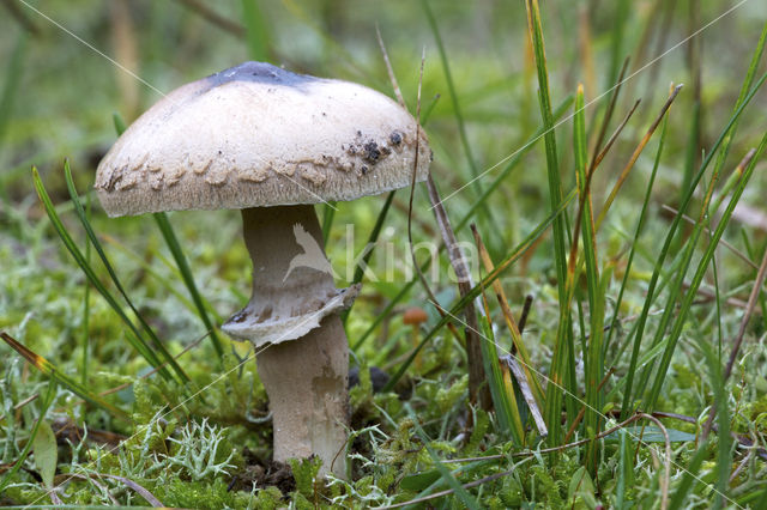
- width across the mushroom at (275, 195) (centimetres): 5.3
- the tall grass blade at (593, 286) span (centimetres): 5.9
